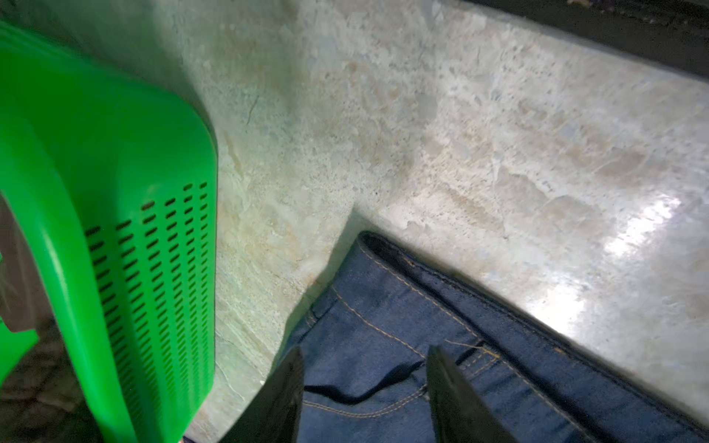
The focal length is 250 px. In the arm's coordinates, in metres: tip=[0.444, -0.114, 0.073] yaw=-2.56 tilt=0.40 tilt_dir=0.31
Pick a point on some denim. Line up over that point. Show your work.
Denim: at (390, 308)
Going straight down, the gripper lands at: (396, 281)
Offset right in the image ≈ -0.003 m
Offset up in the image ≈ -0.019 m
Image right, in the arm's axes = (cos(yaw), sin(yaw)) = (cos(-2.56), sin(-2.56)) = (-0.836, -0.549)
Image up, in the arm's axes = (-sin(yaw), cos(yaw)) = (0.549, -0.836)
Move = offset right · image right + offset up · image up = -0.003 · (-0.836, -0.549) + (-0.019) · (0.549, -0.836) = (-0.008, 0.018) m
Target = tip + move = (0.444, -0.114) + (-0.008, 0.018) = (0.436, -0.096) m
Length of the move = √((-0.008)² + 0.018²) = 0.01970 m
Lined up before moving (within 0.02 m)? 0.01970 < 0.02, so yes
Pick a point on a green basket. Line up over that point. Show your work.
Green basket: at (109, 155)
Going straight down, the gripper lands at: (396, 281)
Offset right in the image ≈ -0.106 m
Offset up in the image ≈ 0.067 m
Image right, in the arm's axes = (cos(yaw), sin(yaw)) = (cos(-2.56), sin(-2.56)) = (-0.836, -0.549)
Image up, in the arm's axes = (-sin(yaw), cos(yaw)) = (0.549, -0.836)
Move = offset right · image right + offset up · image up = -0.106 · (-0.836, -0.549) + 0.067 · (0.549, -0.836) = (0.125, 0.002) m
Target = tip + move = (0.444, -0.114) + (0.125, 0.002) = (0.569, -0.112) m
Length of the move = √(0.125² + 0.002²) = 0.125 m
Lined up before moving (within 0.02 m)? 0.125 ≥ 0.02, so no
